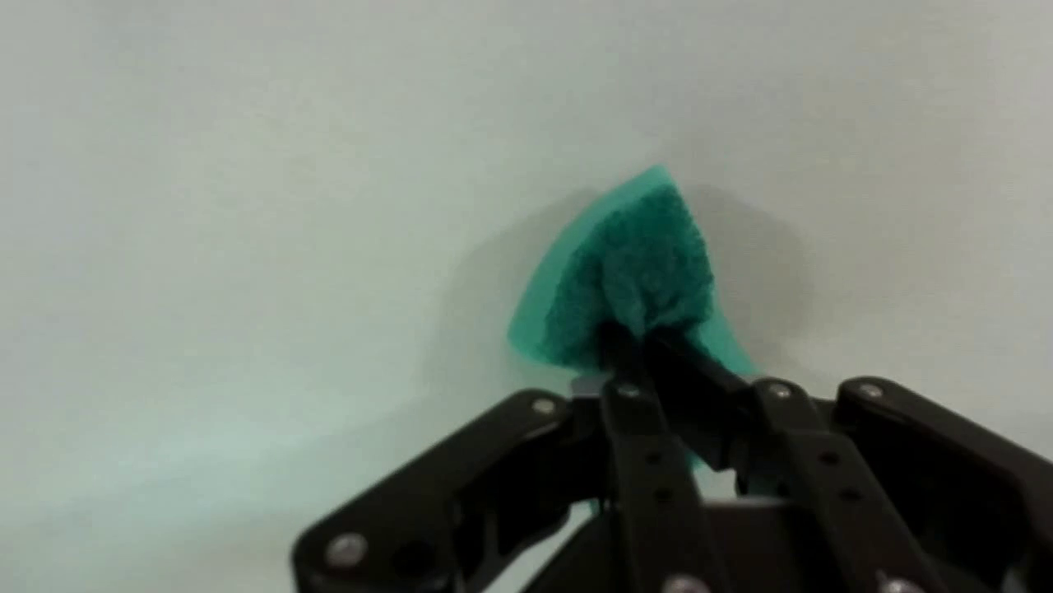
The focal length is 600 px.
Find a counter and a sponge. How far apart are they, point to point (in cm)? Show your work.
Counter: pixel (248, 207), depth ≈ 16.7 cm
Sponge: pixel (646, 255), depth ≈ 16.5 cm
Gap across the image ≈ 11.0 cm
Depth gap = 16.7 - 16.5 = 0.2 cm
Straight-line distance = sqrt(gap across the image^2 + depth gap^2) = sqrt(11.0^2 + 0.2^2) = 11.0 cm
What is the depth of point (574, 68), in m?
0.165
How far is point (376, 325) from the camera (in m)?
0.175
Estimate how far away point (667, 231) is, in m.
0.165
